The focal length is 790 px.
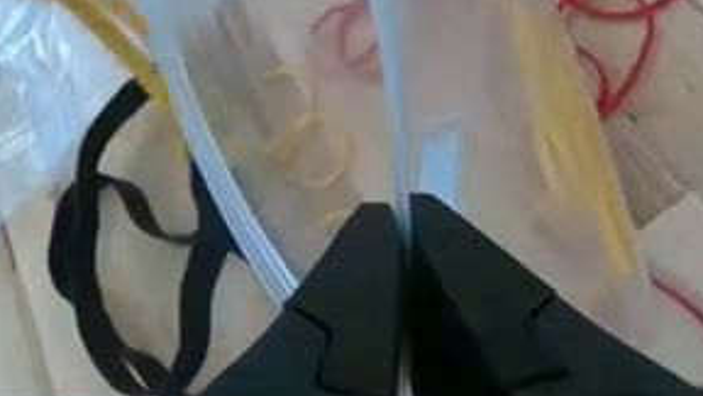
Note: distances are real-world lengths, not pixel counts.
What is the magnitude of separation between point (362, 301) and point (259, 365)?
14 mm

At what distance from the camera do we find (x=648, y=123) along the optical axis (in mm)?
241

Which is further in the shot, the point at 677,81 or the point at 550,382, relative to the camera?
the point at 677,81

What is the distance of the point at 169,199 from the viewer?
1.129ft

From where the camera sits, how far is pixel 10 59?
16.68 inches

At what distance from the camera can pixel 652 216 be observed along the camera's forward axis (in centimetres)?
23.7

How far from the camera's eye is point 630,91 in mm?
245

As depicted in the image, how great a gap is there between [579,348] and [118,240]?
0.312 m

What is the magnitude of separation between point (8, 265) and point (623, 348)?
0.385 meters

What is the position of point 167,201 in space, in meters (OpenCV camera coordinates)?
(-0.080, 0.001, 0.344)

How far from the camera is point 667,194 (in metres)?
0.236

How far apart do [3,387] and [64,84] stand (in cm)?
14.9

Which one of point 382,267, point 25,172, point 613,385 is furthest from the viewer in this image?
point 25,172

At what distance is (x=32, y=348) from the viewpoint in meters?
0.379

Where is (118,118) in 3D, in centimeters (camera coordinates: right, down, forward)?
(-10.5, -3.6, 35.3)

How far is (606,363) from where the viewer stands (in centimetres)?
6.5

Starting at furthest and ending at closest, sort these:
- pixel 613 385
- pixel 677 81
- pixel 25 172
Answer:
pixel 25 172
pixel 677 81
pixel 613 385

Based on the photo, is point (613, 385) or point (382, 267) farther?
point (382, 267)

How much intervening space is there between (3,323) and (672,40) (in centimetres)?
32.8

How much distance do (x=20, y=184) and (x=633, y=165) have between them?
0.301 metres

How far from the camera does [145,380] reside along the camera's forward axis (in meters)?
0.323

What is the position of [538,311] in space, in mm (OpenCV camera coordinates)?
(17, 10, 73)

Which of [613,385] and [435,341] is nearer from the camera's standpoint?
[613,385]
